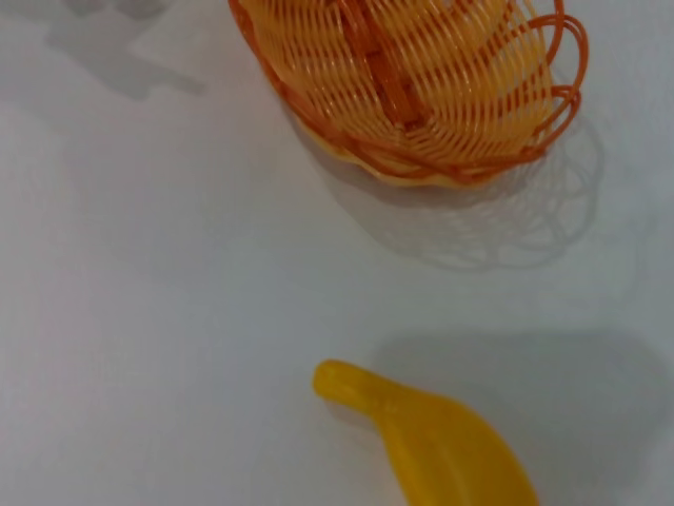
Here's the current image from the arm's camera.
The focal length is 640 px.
Question: Given the spot at pixel (455, 468) and the spot at pixel (218, 206), return the one closer to the camera.
Answer: The spot at pixel (455, 468) is closer.

Question: How far off is the banana at pixel (442, 448) from whoever took this picture?
Answer: Roughly 0.18 meters from the viewpoint.

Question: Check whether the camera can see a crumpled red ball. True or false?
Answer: False

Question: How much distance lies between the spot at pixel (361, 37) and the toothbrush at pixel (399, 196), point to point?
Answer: No toothbrush in view, so I can't say.

Question: Give the pixel coordinates of the basket.
Answer: (411, 74)

Question: Tell me the distance from the viewpoint to the spot at pixel (110, 364).
Answer: Somewhere near 0.22 meters.

